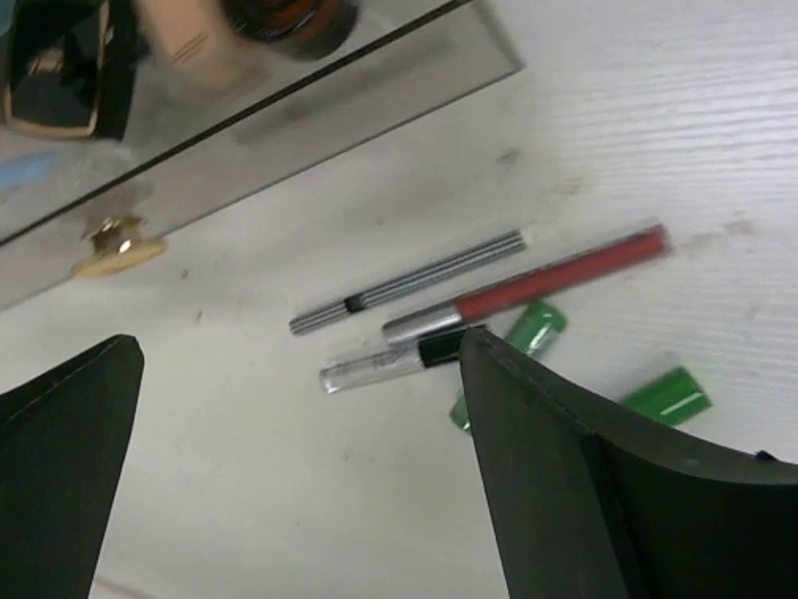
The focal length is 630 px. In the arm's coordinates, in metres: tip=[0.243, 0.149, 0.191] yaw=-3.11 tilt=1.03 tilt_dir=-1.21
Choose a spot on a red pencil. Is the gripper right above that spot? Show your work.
Red pencil: at (548, 279)
Where the gripper would land: (480, 326)
Error right in the picture ≈ 0.033 m
Error up in the picture ≈ 0.021 m
Picture right, in the arm's axes = (cos(yaw), sin(yaw)) = (cos(-3.11), sin(-3.11)) = (-1.000, -0.032)
Picture up, in the arm's axes = (-sin(yaw), cos(yaw)) = (0.032, -1.000)
Move = error right × picture right + error up × picture up = 0.033 × (-1.000, -0.032) + 0.021 × (0.032, -1.000) = (-0.032, -0.022) m
Goal = tip + move = (0.243, 0.149) + (-0.032, -0.022) = (0.211, 0.127) m
Length of the move = √((-0.032)² + (-0.022)²) = 0.039 m
Lined up (within 0.02 m)? 0.039 ≥ 0.02, so no
